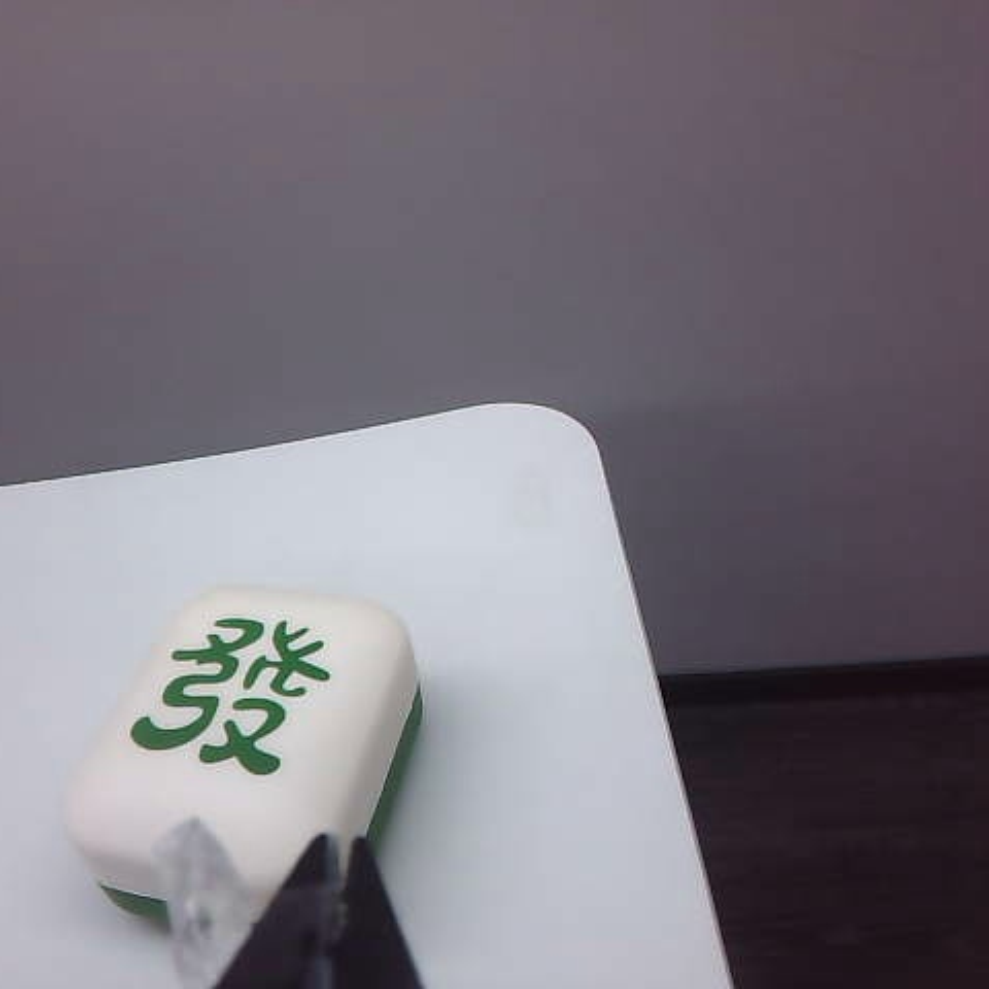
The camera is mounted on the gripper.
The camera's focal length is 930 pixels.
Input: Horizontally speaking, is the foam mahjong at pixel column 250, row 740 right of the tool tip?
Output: No.
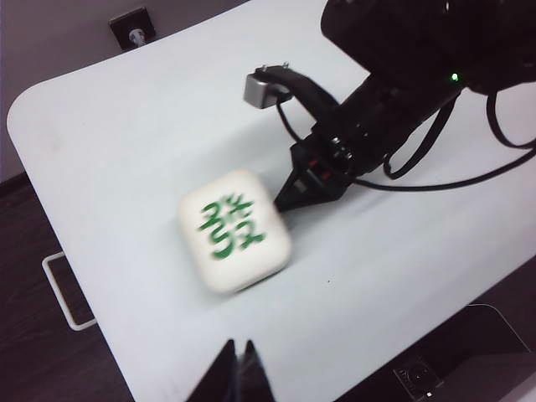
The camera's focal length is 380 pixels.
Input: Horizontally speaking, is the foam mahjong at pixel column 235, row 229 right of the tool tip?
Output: No.
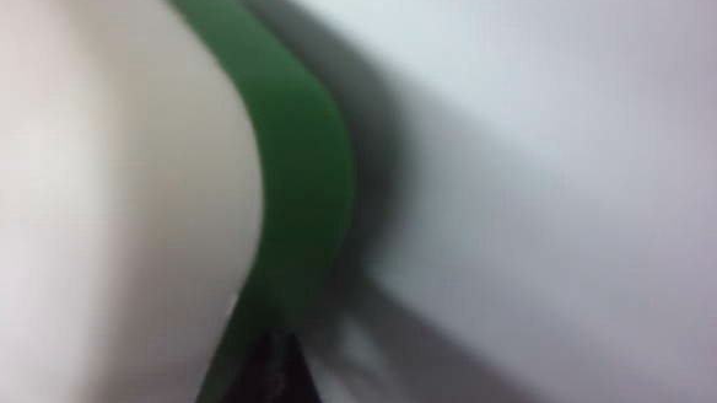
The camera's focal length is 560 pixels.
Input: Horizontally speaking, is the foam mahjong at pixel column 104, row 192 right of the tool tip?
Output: No.
